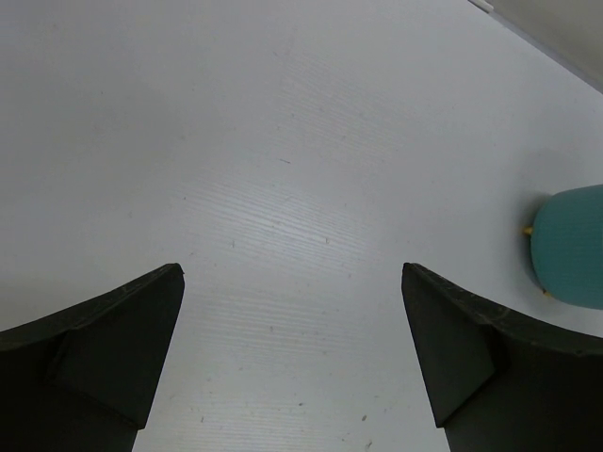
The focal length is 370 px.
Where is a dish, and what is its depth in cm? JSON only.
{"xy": [571, 248], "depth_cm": 39.7}
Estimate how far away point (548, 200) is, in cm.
44.9
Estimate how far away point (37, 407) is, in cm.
7.0
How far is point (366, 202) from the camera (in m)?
0.37
